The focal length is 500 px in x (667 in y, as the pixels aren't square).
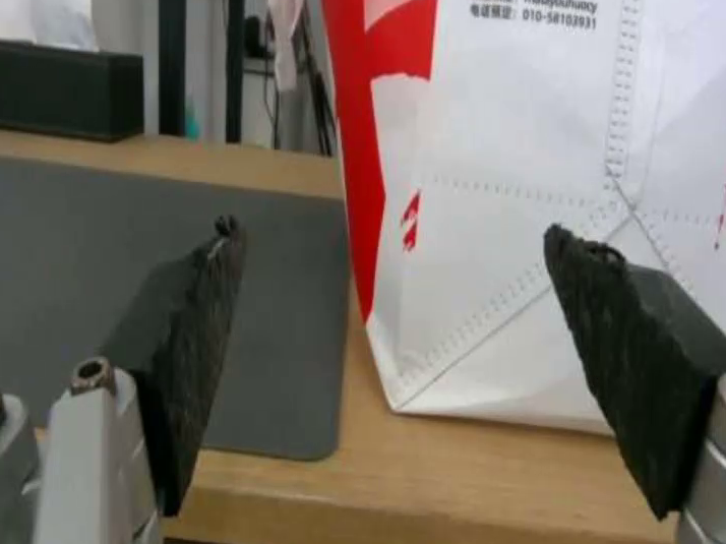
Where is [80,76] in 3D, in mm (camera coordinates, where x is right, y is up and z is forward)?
(-416, 216, 713)

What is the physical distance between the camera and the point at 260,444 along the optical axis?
23.1 centimetres

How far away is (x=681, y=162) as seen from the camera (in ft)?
0.75

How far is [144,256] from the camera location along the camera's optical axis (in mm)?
406

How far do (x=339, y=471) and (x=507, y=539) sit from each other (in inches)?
2.95

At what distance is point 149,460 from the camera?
0.09 m

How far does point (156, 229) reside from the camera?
46.0 cm

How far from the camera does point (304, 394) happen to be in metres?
0.27

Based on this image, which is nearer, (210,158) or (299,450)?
(299,450)

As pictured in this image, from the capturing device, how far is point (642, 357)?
10.3 cm

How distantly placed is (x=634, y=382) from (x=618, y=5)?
0.17 meters

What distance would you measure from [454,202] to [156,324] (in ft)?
0.57

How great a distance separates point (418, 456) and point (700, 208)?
0.521 feet

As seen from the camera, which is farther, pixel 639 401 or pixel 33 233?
pixel 33 233

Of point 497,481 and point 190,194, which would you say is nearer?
point 497,481

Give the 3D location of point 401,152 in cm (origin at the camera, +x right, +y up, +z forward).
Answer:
(1.9, 4.6, 25.3)

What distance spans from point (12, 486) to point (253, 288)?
29.1 centimetres

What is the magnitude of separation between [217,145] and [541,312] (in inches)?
26.80

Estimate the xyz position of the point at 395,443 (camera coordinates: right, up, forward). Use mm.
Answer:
(15, -63, 244)

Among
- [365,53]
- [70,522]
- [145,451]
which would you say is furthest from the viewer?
[365,53]

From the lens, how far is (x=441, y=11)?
0.771ft

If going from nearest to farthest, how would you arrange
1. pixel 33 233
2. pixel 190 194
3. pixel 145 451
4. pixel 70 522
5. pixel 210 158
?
pixel 70 522, pixel 145 451, pixel 33 233, pixel 190 194, pixel 210 158

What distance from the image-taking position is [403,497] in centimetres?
21.5
